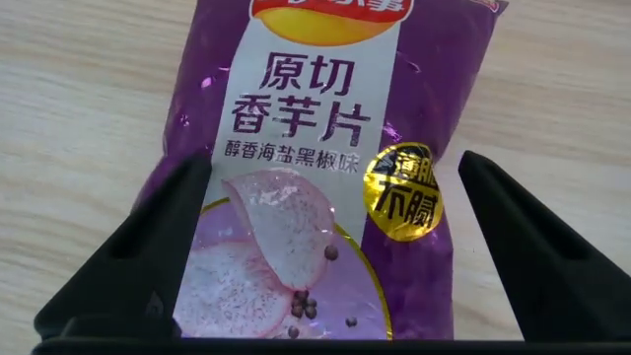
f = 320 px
depth of point (520, 108) relative to point (466, 265), how much more
In centimeters, please. Answer: 2.7
Okay, point (147, 102) versus point (291, 292): which one's closer to the camera? Answer: point (291, 292)
Point (246, 150) vs point (498, 303), which is nearer the lens? Answer: point (246, 150)
Please report the distance between the lens and point (396, 33). In centimeters, please. Answer: 14.0
How distant is point (498, 303) from point (291, 292) in centimeters? Answer: 12.6
